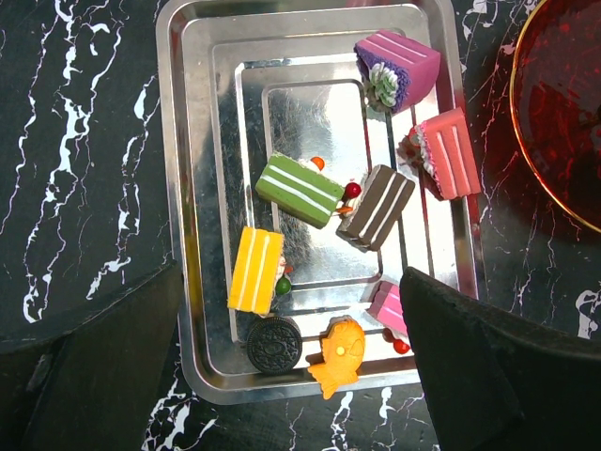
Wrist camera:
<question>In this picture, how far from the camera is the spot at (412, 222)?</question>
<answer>About 319 mm.</answer>
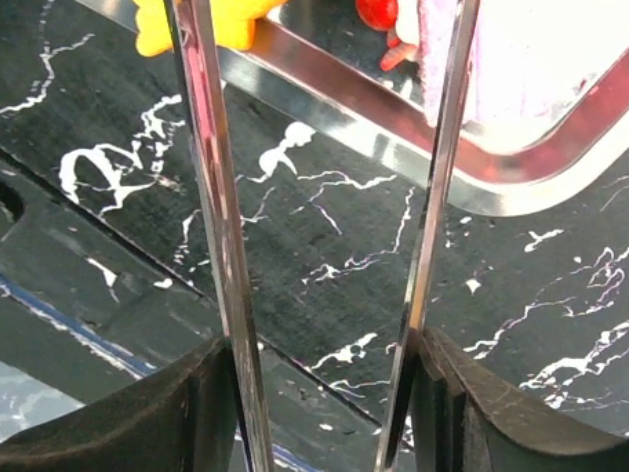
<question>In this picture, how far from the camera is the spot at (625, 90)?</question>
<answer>About 163 mm.</answer>
